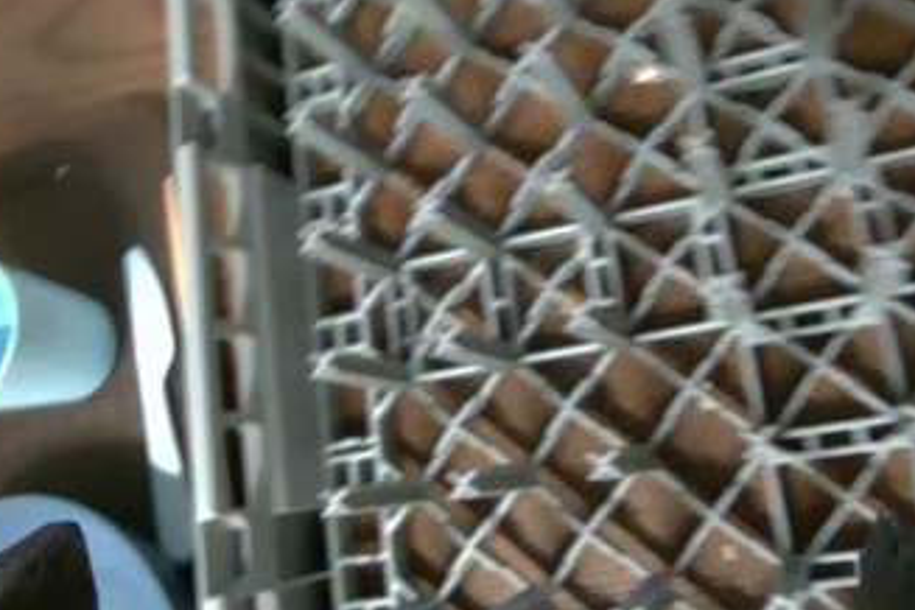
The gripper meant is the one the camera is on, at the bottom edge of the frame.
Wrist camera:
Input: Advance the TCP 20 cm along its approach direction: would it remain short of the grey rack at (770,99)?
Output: yep
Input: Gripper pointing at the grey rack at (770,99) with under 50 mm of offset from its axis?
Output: nope
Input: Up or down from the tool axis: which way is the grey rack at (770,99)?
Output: down
